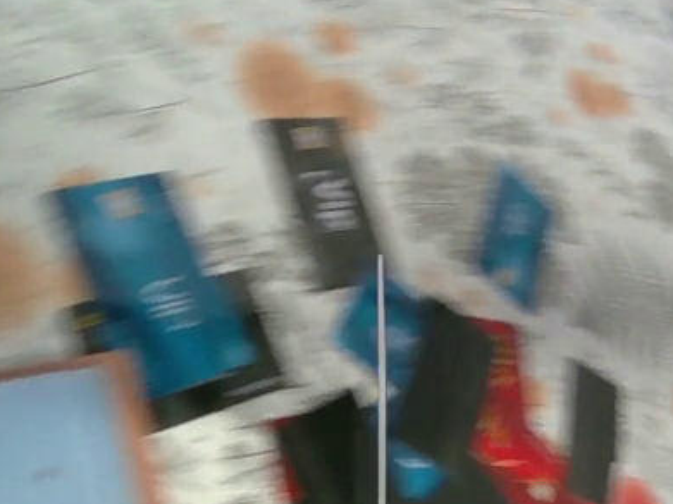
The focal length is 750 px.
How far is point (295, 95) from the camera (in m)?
0.36
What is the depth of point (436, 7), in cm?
45.1
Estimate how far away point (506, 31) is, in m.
0.49
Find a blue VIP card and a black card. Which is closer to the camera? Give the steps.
Blue VIP card: at (520, 217), depth ~ 45.4 cm
Black card: at (338, 234), depth ~ 35.8 cm
Comparison: 35.8 < 45.4
Closer to the camera: black card
